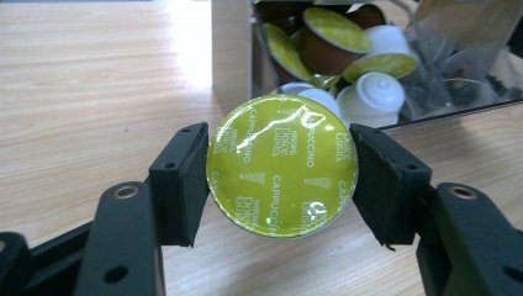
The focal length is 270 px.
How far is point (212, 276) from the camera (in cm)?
16.7
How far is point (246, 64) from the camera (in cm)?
17.7
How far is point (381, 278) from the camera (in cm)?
17.9
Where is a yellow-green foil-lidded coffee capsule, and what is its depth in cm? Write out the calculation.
Pixel: (281, 158)
Edge pixels: (207, 165), (357, 165)
Size in pixels = 357 - 207 = 150 px
Real size ~ 4.9 cm
Distance from the camera = focal length * real size / size in pixels = 270 * 4.9 / 150 = 8.8 cm
